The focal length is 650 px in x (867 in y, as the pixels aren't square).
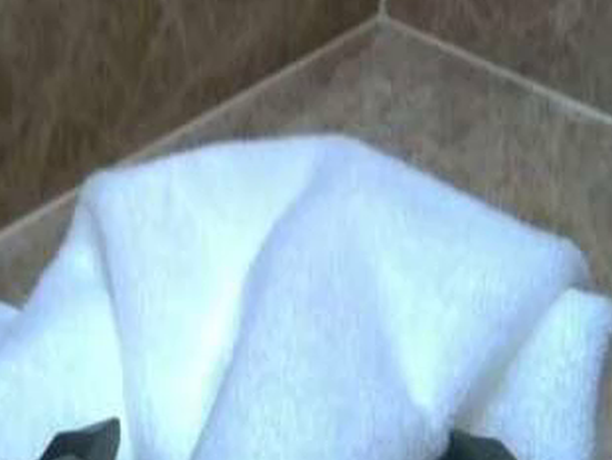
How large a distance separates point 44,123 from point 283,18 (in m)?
0.196

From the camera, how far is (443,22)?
53.4 cm

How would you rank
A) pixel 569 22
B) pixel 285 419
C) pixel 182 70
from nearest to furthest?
1. pixel 285 419
2. pixel 182 70
3. pixel 569 22

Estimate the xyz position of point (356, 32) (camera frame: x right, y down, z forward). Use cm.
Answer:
(4.0, -12.4, 54.6)

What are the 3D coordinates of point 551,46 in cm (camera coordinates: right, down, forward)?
(17.8, -10.1, 48.9)

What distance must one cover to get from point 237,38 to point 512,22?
21.2 cm

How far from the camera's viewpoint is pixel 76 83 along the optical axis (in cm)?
34.5

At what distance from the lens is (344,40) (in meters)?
0.536

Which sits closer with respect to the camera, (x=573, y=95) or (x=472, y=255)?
(x=472, y=255)

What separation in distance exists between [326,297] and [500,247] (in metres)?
0.058

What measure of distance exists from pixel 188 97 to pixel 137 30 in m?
0.058

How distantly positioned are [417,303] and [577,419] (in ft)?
0.167

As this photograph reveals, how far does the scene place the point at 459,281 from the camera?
8.24 inches

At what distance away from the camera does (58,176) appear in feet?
1.154

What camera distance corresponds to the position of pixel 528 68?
505mm

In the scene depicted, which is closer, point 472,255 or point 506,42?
point 472,255

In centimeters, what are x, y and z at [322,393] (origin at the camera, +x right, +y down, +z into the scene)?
(0.4, 3.5, 18.4)

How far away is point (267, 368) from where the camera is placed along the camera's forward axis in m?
0.187

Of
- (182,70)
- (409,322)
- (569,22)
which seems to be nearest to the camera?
(409,322)

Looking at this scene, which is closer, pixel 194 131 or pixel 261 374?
pixel 261 374

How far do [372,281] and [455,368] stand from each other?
0.033 meters

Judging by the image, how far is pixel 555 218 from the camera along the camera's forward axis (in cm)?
40.1

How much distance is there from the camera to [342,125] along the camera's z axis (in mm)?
449
